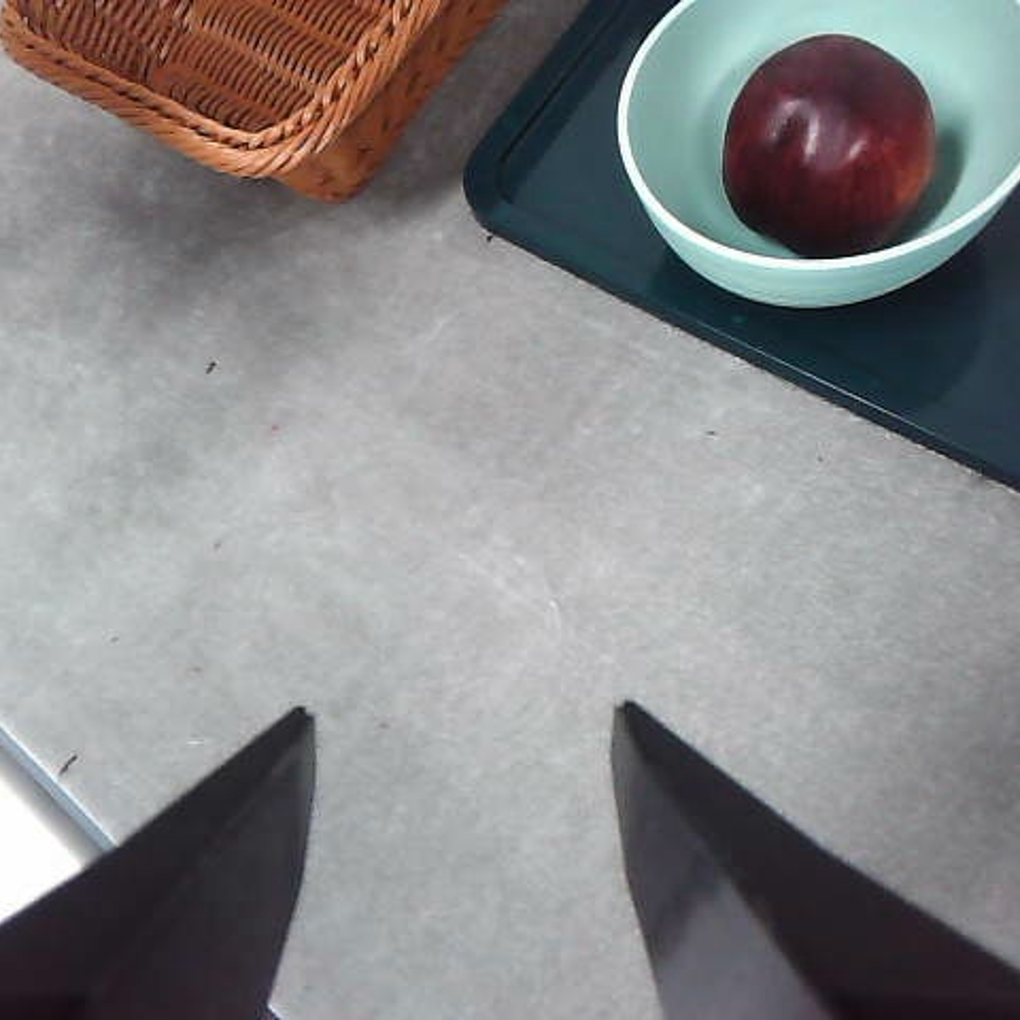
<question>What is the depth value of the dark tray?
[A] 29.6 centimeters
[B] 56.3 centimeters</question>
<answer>[A]</answer>
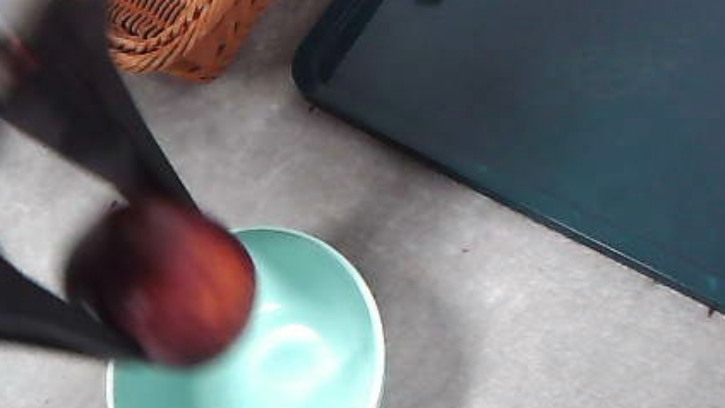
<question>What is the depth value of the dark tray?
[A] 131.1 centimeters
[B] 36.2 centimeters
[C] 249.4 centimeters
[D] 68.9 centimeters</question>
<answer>[B]</answer>
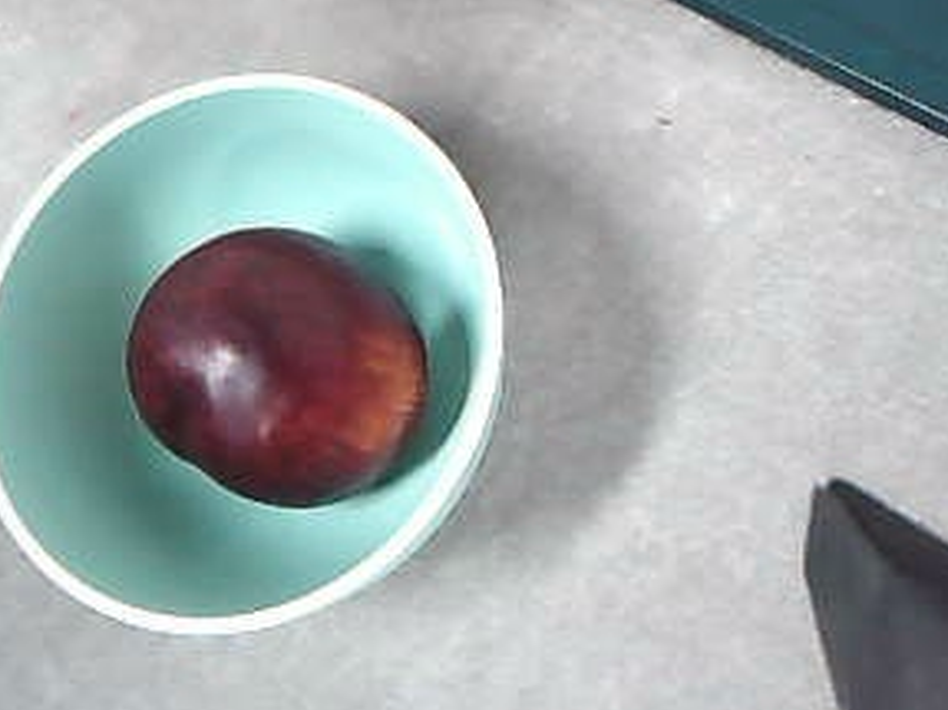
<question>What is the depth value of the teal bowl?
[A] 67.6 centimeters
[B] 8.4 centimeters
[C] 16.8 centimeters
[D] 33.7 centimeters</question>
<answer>[D]</answer>
